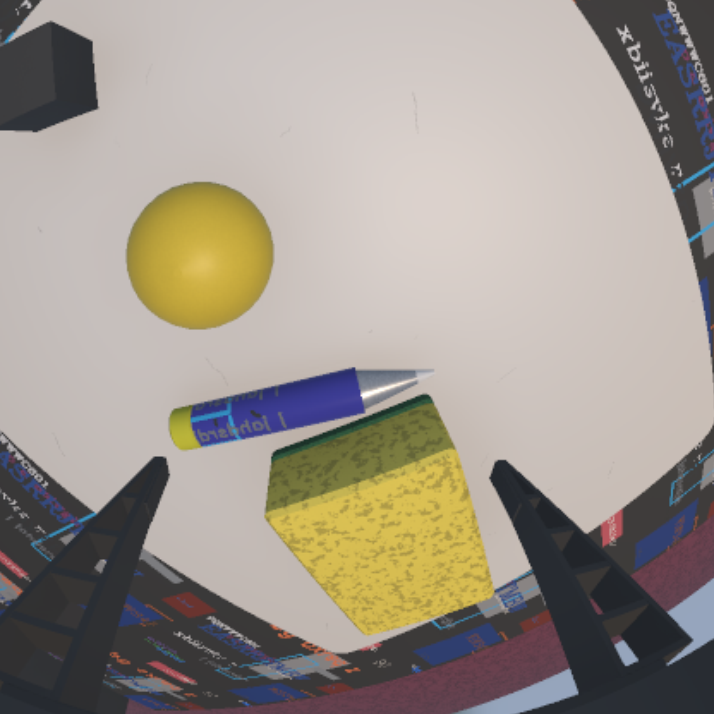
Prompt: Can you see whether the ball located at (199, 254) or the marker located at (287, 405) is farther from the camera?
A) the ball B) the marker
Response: B) the marker

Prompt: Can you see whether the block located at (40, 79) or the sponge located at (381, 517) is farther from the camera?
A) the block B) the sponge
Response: B) the sponge

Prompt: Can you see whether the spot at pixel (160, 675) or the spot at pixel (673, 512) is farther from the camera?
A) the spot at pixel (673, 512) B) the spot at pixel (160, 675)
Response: B) the spot at pixel (160, 675)

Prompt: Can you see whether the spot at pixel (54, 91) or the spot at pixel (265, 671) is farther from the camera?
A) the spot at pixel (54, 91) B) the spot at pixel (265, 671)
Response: B) the spot at pixel (265, 671)

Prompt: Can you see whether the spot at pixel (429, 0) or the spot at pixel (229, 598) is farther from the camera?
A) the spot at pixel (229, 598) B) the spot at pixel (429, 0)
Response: A) the spot at pixel (229, 598)

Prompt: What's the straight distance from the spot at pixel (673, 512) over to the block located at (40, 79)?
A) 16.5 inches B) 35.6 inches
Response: A) 16.5 inches

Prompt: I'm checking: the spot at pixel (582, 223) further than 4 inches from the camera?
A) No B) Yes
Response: B) Yes

